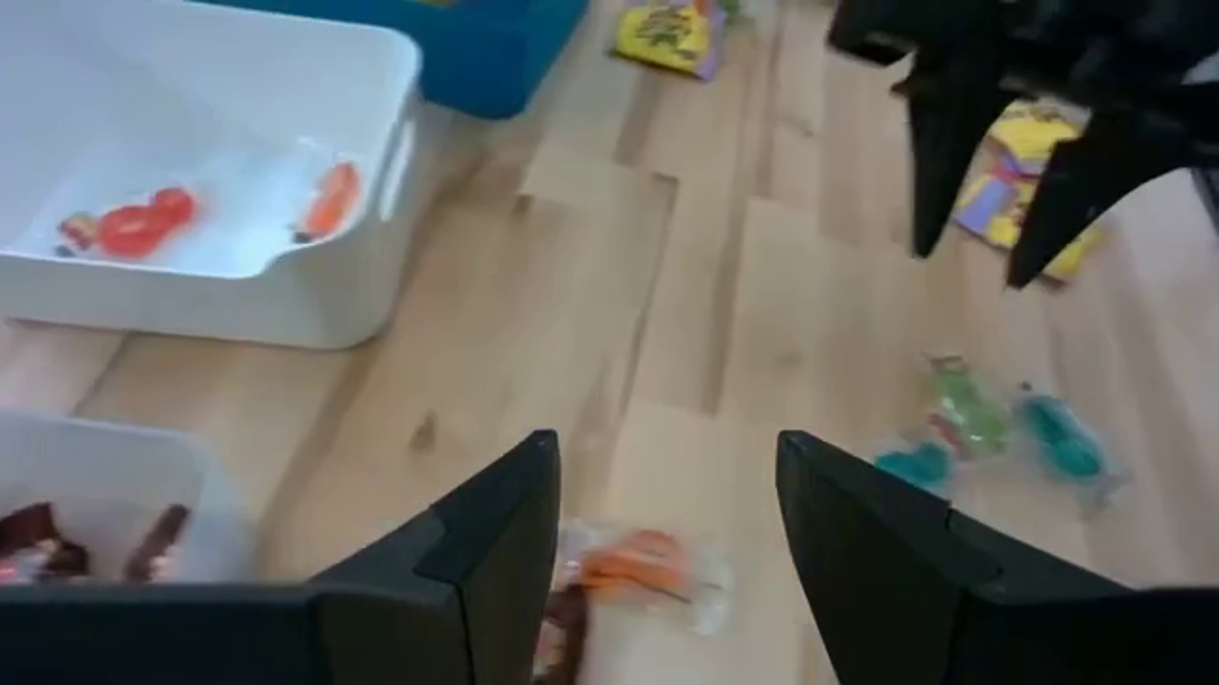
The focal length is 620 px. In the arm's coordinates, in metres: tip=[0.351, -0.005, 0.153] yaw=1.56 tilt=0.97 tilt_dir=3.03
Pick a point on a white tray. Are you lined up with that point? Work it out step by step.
White tray: at (210, 97)
Going straight down, the gripper lands at: (592, 621)
Error right in the image ~ -0.207 m
Error up in the image ~ 0.243 m
Image right, in the arm's axes = (cos(yaw), sin(yaw)) = (cos(1.56), sin(1.56)) = (0.011, 1.000)
Image up, in the arm's axes = (-sin(yaw), cos(yaw)) = (-1.000, 0.011)
Move = error right * image right + error up * image up = -0.207 * (0.011, 1.000) + 0.243 * (-1.000, 0.011) = (-0.245, -0.204) m
New position = tip + move = (0.351, -0.005) + (-0.245, -0.204) = (0.106, -0.209) m
Length of the move = sqrt((-0.245)**2 + (-0.204)**2) = 0.319 m
Lined up (within 0.02 m)? 0.319 >= 0.02, so no
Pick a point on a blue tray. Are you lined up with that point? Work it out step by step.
Blue tray: at (492, 40)
Going straight down, the gripper lands at: (592, 621)
Error right in the image ~ -0.065 m
Error up in the image ~ 0.284 m
Image right, in the arm's axes = (cos(yaw), sin(yaw)) = (cos(1.56), sin(1.56)) = (0.011, 1.000)
Image up, in the arm's axes = (-sin(yaw), cos(yaw)) = (-1.000, 0.011)
Move = error right * image right + error up * image up = -0.065 * (0.011, 1.000) + 0.284 * (-1.000, 0.011) = (-0.285, -0.062) m
New position = tip + move = (0.351, -0.005) + (-0.285, -0.062) = (0.066, -0.067) m
Length of the move = sqrt((-0.285)**2 + (-0.062)**2) = 0.292 m
Lined up (within 0.02 m)? 0.292 >= 0.02, so no
